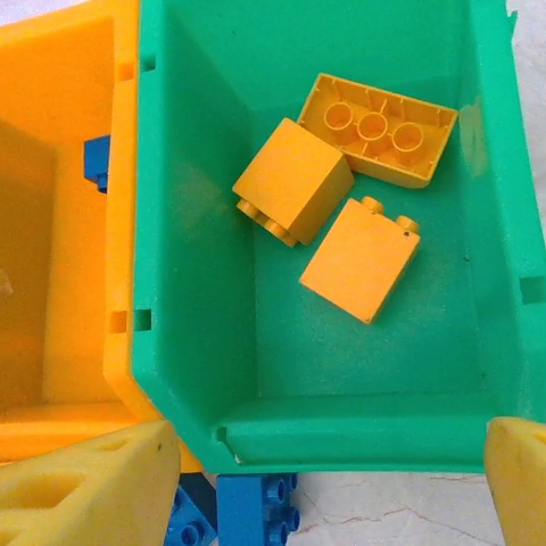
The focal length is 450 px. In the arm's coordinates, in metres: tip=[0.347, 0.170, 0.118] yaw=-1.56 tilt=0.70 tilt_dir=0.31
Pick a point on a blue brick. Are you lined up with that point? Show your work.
Blue brick: at (256, 514)
Spot straight below the gripper: (372, 414)
Error right in the picture ≈ -0.047 m
Error up in the picture ≈ -0.039 m
Picture right, in the arm's axes = (cos(yaw), sin(yaw)) = (cos(-1.56), sin(-1.56)) = (0.011, -1.000)
Picture up, in the arm's axes = (-sin(yaw), cos(yaw)) = (1.000, 0.011)
Move = error right * picture right + error up * picture up = -0.047 * (0.011, -1.000) + (-0.039) * (1.000, 0.011) = (-0.040, 0.047) m
New position = tip + move = (0.347, 0.170) + (-0.040, 0.047) = (0.307, 0.217) m
Length of the move = sqrt((-0.040)^2 + 0.047^2) = 0.062 m
Lined up (within 0.02 m)? 0.062 >= 0.02, so no
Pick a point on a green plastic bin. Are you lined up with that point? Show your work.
Green plastic bin: at (272, 381)
Spot straight below the gripper: (372, 414)
Error right in the picture ≈ -0.051 m
Error up in the picture ≈ 0.010 m
Picture right, in the arm's axes = (cos(yaw), sin(yaw)) = (cos(-1.56), sin(-1.56)) = (0.011, -1.000)
Picture up, in the arm's axes = (-sin(yaw), cos(yaw)) = (1.000, 0.011)
Move = error right * picture right + error up * picture up = -0.051 * (0.011, -1.000) + 0.010 * (1.000, 0.011) = (0.009, 0.051) m
New position = tip + move = (0.347, 0.170) + (0.009, 0.051) = (0.356, 0.221) m
Length of the move = sqrt(0.009^2 + 0.051^2) = 0.052 m
Lined up (within 0.02 m)? 0.052 >= 0.02, so no
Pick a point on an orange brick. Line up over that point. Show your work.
Orange brick: at (357, 264)
Spot straight below the gripper: (372, 414)
Error right in the picture ≈ -0.005 m
Error up in the picture ≈ 0.054 m
Picture right, in the arm's axes = (cos(yaw), sin(yaw)) = (cos(-1.56), sin(-1.56)) = (0.011, -1.000)
Picture up, in the arm's axes = (-sin(yaw), cos(yaw)) = (1.000, 0.011)
Move = error right * picture right + error up * picture up = -0.005 * (0.011, -1.000) + 0.054 * (1.000, 0.011) = (0.054, 0.006) m
New position = tip + move = (0.347, 0.170) + (0.054, 0.006) = (0.401, 0.176) m
Length of the move = sqrt(0.054^2 + 0.006^2) = 0.054 m
Lined up before moving (within 0.02 m)? 0.054 >= 0.02, so no
